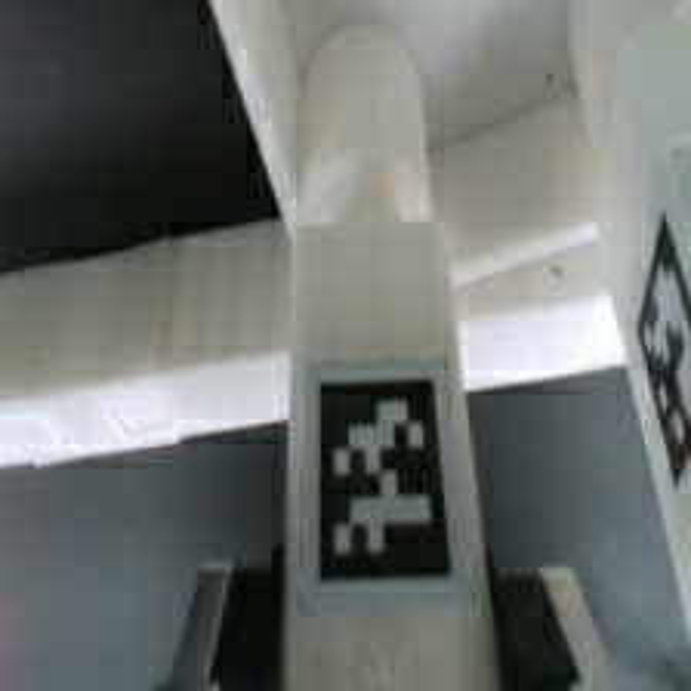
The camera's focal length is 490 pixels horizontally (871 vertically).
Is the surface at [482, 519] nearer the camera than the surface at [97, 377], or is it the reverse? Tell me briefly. The surface at [97, 377] sits closer.
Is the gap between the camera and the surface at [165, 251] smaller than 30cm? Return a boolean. True
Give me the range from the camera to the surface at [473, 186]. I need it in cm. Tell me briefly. It's about 13.4cm away.
